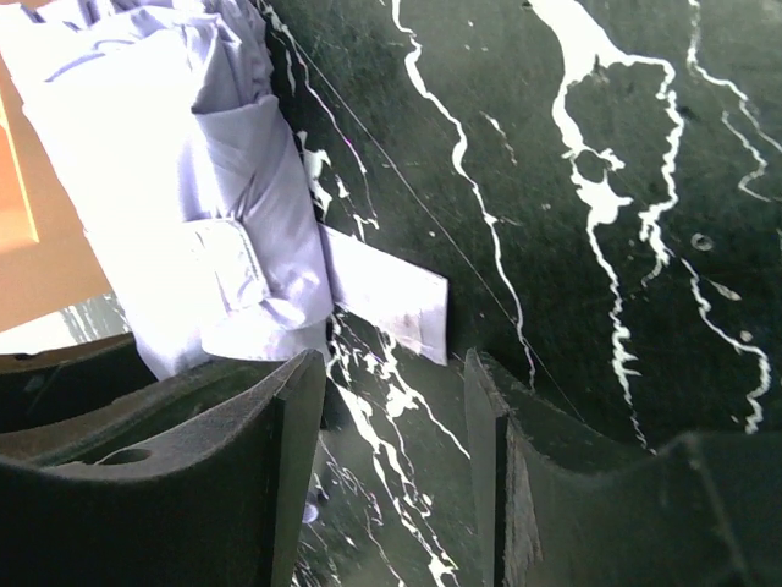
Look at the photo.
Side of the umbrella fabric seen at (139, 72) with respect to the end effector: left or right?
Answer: Left
